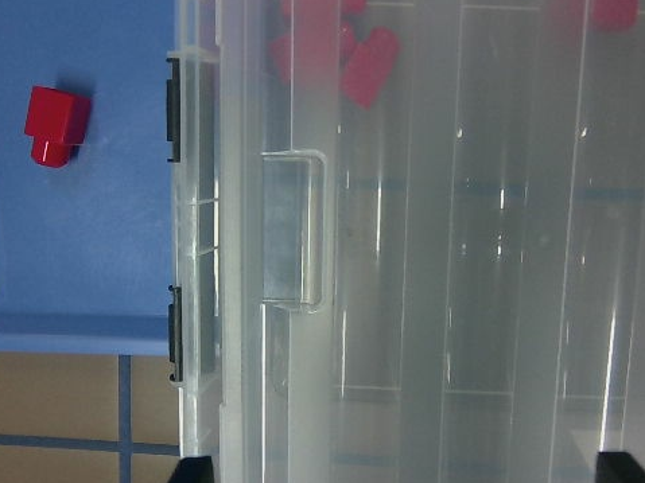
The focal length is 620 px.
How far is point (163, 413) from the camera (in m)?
0.526
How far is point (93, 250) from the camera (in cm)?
50.4
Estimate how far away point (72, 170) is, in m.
0.494
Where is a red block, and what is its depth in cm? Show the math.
Location: (57, 120)
Edge pixels: (47, 166), (62, 92)
Size in the image = √((62 - 47)² + (166 - 92)²) = 76 px
True size ≈ 5.7 cm
Depth = focal length × true size / size in the image = 620 × 5.7 / 76 = 46.5 cm
